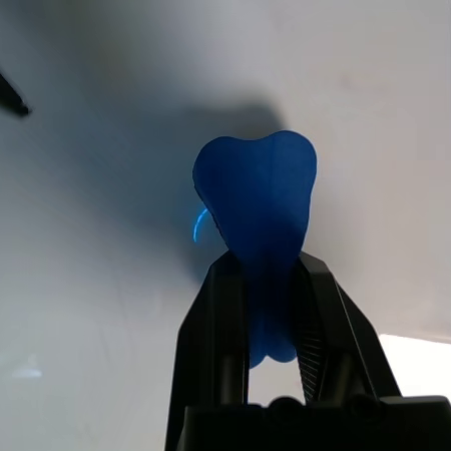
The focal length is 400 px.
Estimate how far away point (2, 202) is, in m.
0.153
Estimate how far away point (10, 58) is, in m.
0.140
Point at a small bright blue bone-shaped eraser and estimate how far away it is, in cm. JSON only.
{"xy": [254, 184], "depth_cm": 12.3}
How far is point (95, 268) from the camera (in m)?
0.166
